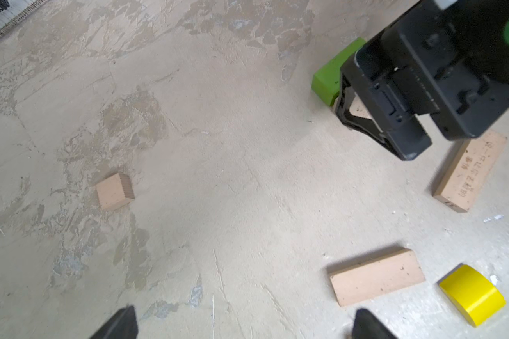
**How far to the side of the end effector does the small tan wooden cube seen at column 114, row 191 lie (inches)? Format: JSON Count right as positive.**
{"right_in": -5.5}

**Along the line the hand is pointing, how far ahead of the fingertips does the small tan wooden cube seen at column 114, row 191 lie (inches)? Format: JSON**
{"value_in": 6.9}

